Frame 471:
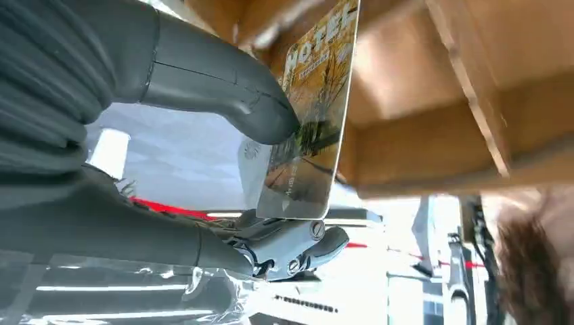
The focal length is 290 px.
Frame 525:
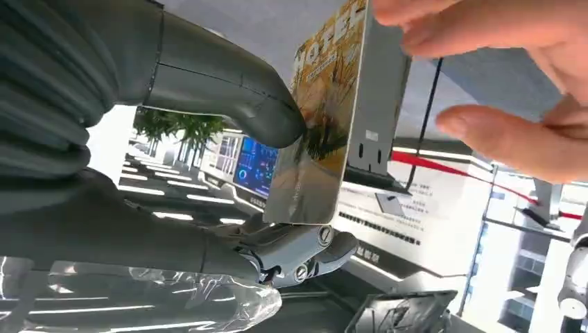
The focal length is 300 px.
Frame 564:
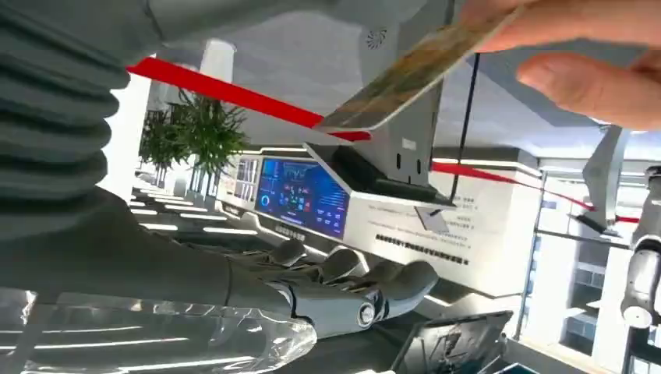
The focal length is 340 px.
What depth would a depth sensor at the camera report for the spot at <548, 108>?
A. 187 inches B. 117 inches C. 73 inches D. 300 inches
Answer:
B. 117 inches
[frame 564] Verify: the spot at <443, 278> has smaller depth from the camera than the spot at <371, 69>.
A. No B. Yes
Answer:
A. No
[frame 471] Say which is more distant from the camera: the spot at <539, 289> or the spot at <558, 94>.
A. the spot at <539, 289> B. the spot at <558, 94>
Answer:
A. the spot at <539, 289>
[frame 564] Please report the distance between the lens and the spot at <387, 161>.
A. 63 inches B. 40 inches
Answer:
B. 40 inches
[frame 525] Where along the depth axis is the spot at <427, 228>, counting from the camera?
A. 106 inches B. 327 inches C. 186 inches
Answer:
C. 186 inches
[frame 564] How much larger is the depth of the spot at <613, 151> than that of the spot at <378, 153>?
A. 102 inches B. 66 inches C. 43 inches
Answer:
B. 66 inches
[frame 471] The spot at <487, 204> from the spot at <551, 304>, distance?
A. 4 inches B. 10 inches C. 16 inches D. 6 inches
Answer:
B. 10 inches
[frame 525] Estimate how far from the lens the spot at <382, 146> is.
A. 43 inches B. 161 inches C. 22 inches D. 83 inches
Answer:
A. 43 inches
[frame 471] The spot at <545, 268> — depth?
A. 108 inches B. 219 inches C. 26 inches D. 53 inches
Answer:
C. 26 inches
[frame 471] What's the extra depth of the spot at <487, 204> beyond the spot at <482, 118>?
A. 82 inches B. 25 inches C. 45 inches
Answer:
B. 25 inches
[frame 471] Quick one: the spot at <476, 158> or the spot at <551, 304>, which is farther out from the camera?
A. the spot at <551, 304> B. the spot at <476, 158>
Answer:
A. the spot at <551, 304>
